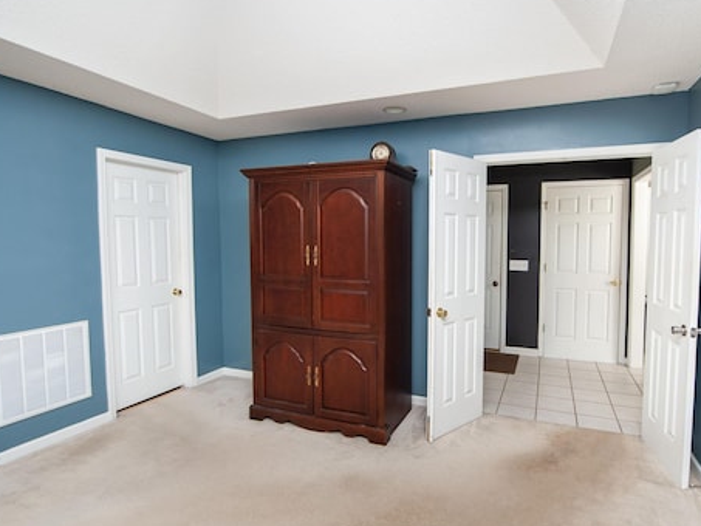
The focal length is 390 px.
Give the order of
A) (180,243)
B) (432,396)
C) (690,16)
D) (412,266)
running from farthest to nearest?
(180,243) > (412,266) > (432,396) > (690,16)

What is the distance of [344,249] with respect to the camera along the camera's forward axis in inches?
112

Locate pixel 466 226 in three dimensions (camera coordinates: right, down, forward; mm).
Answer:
(889, -274, 2845)

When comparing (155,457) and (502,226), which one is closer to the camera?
(155,457)

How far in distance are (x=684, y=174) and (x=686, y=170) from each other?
0.03 meters

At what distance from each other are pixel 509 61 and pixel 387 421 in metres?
2.53

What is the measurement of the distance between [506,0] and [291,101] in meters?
1.67

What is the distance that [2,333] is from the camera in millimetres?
2761

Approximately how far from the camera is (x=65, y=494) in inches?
95.3

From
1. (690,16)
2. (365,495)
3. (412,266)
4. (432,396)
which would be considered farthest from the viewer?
(412,266)

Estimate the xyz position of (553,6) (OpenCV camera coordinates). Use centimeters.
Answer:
(110, -138, 197)

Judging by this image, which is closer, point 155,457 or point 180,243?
point 155,457

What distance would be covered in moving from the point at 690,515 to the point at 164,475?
9.60 feet

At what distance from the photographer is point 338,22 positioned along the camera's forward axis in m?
2.49

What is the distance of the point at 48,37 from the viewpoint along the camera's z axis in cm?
229

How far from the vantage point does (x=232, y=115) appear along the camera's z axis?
11.0 ft

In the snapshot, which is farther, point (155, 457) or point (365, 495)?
point (155, 457)

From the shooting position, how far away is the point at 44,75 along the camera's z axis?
264 centimetres

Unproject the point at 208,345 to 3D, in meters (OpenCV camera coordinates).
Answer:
(-1.38, 0.83, 4.19)

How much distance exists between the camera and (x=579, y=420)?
2907 mm

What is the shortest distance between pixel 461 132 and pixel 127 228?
2.87 metres

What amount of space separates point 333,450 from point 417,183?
214 centimetres

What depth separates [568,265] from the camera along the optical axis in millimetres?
4292
